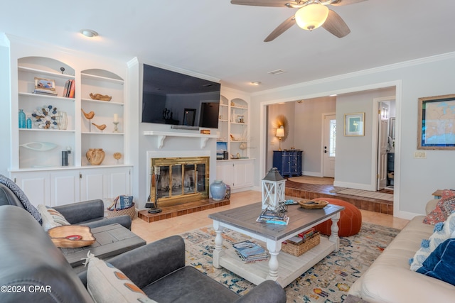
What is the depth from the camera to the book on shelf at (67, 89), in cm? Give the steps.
Opposite edges: (68, 79), (64, 97)
True span across the view ≈ 27.3 cm
Span in pixels = √((68 − 64)² + (97 − 79)²) = 18 px
Focal length ≈ 240 px
Depth = focal length × true span / span in pixels = 240 × 27.3 / 18 = 364.0 cm
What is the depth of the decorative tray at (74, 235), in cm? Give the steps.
Opposite edges: (49, 236), (93, 236)
True span across the view ≈ 28.2 cm
Span in pixels = 93 − 49 = 44 px
Depth = focal length × true span / span in pixels = 240 × 28.2 / 44 = 153.8 cm
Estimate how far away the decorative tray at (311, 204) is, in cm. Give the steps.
Opposite edges: (298, 204), (328, 203)
True span across the view ≈ 31.5 cm
Span in pixels = √((328 − 298)² + (204 − 203)²) = 30 px
Depth = focal length × true span / span in pixels = 240 × 31.5 / 30 = 252.0 cm
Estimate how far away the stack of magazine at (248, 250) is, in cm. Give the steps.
Opposite edges: (235, 251), (267, 251)
True span across the view ≈ 29.0 cm
Span in pixels = 267 − 235 = 32 px
Depth = focal length × true span / span in pixels = 240 × 29.0 / 32 = 217.5 cm
